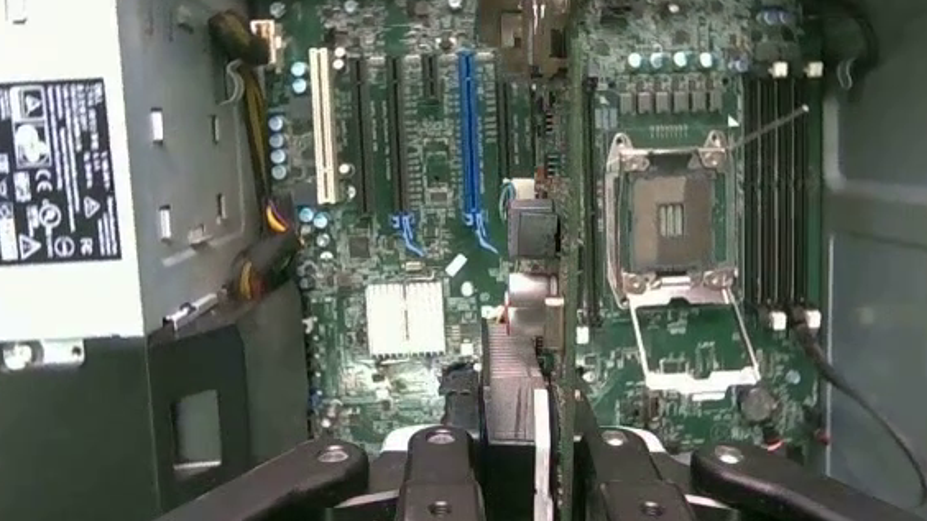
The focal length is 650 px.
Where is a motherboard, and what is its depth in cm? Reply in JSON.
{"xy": [633, 188], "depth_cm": 37.6}
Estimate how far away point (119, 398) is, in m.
0.232
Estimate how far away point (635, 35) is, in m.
0.372
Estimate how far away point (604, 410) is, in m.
0.386
